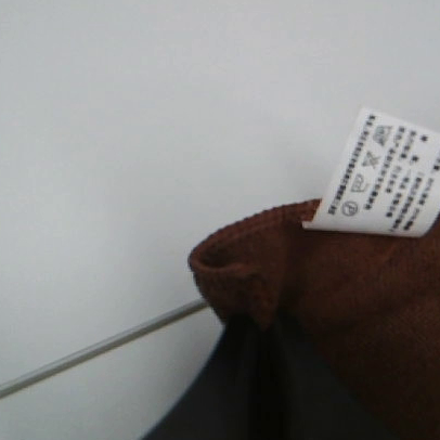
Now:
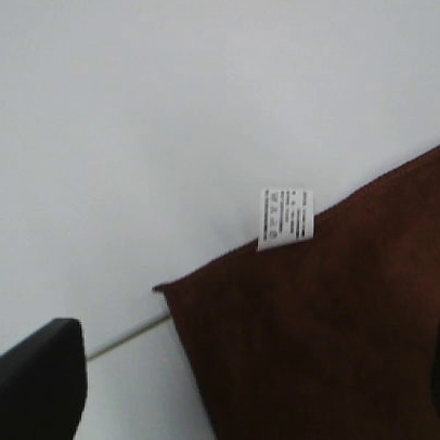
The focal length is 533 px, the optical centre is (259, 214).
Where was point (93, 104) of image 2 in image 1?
[55, 68]
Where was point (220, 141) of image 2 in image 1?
[207, 122]
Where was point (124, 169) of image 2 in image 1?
[83, 145]
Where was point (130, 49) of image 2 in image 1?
[108, 12]
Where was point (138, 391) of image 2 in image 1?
[67, 430]
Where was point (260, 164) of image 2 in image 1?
[254, 152]
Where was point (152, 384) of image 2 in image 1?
[88, 420]
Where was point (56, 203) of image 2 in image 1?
out of view
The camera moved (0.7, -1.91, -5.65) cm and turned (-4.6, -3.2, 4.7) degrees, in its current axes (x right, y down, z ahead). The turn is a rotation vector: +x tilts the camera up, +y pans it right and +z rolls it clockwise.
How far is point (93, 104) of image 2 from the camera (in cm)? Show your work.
Same point in image 1: (55, 68)
Lens distortion: small
Without the rotation = (55, 68) rotated by (4.6, 3.2, -4.7) degrees = (71, 41)
Disparity in y = 41 - 104 = -63 px
Pixels from centre = 41 - 214 = -173 px
Depth = (focal length × move down - pixels from centre × move ahead) / disparity = (533 × (-1.91) - (-173) × (-5.65)) / (-63) = (-1018.03 - 977.45) / (-63) = -1995.48 / (-63) = 31.7 cm
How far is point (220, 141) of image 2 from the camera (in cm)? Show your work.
Same point in image 1: (207, 122)
Lens distortion: small
Without the rotation = (207, 122) rotated by (4.6, 3.2, -4.7) degrees = (227, 81)
Disparity in y = 81 - 141 = -60 px
Pixels from centre = 81 - 214 = -133 px
Depth = (focal length × move down - pixels from centre × move ahead) / disparity = (533 × (-1.91) - (-133) × (-5.65)) / (-60) = (-1018.03 - 751.45) / (-60) = -1769.48 / (-60) = 29.5 cm
